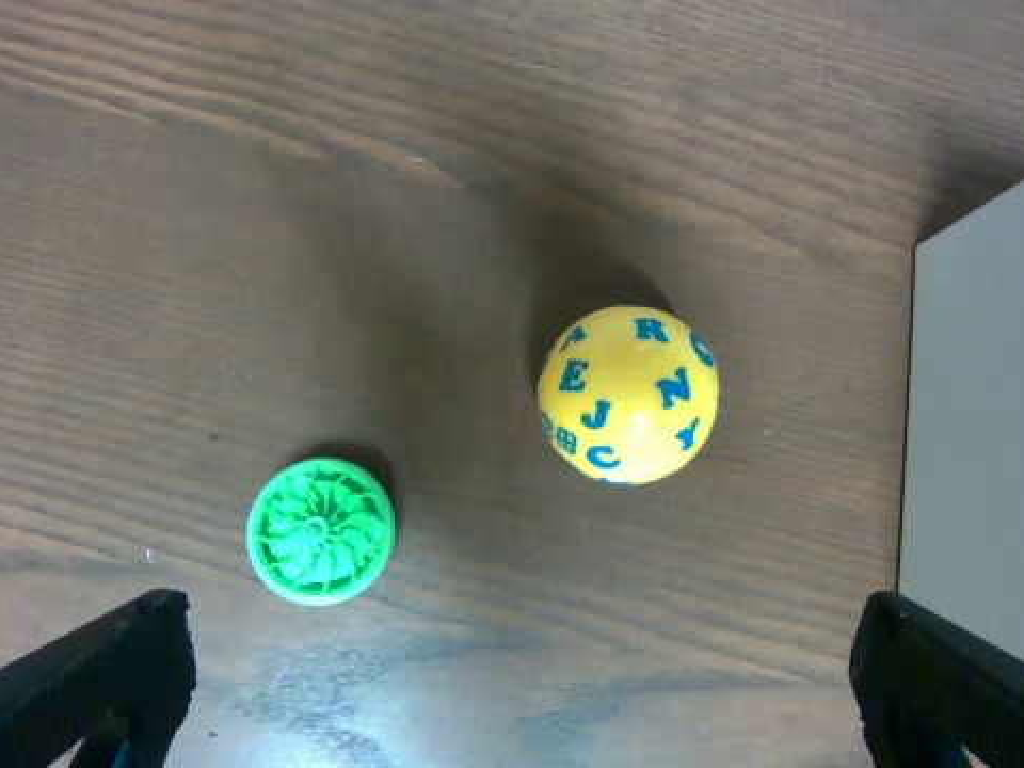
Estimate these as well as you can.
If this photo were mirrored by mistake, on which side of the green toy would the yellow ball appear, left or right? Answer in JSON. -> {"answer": "left"}
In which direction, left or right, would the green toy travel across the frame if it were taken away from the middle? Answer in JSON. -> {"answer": "left"}
